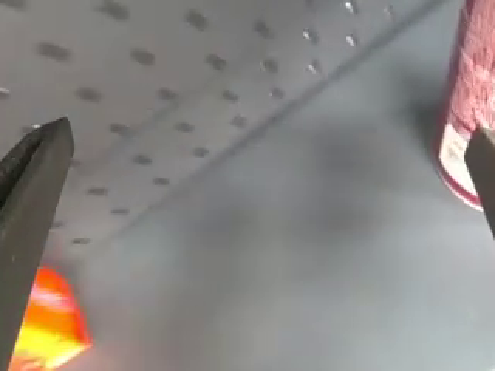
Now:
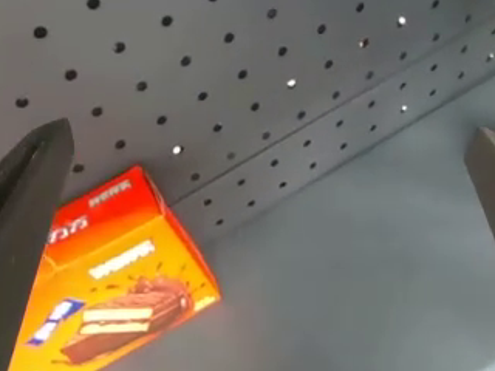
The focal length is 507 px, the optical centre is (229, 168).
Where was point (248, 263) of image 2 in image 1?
[122, 291]
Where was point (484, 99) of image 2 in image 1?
[421, 43]
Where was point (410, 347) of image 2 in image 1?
out of view
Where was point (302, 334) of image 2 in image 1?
out of view
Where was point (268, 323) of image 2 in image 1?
out of view
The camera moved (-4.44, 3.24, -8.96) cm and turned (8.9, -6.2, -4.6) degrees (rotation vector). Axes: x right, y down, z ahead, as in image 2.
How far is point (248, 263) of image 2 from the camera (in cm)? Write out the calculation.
Match in image 1: (122, 291)
Lens distortion: small
Corrected for the turn = (122, 291) rotated by (-8.9, 6.2, 4.6) degrees = (161, 368)
Shift in y = 368 − 263 = 105 px
Pixels from centre = 368 − 168 = 200 px
Depth = (focal length × move down − pixels from centre × move ahead) / shift = (507 × 3.24 − 200 × (-8.96)) / 105 = (1642.68 − (-1792)) / 105 = 3434.68 / 105 = 32.7 cm
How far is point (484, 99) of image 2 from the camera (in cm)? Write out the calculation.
Match in image 1: (421, 43)
Lens distortion: small
Corrected for the turn = (421, 43) rotated by (-8.9, 6.2, 4.6) degrees = (488, 138)
Shift in y = 138 − 99 = 39 px
Pixels from centre = 138 − 168 = -30 px
Depth = (focal length × move down − pixels from centre × move ahead) / shift = (507 × 3.24 − (-30) × (-8.96)) / 39 = (1642.68 − 268.8) / 39 = 1373.88 / 39 = 35.2 cm
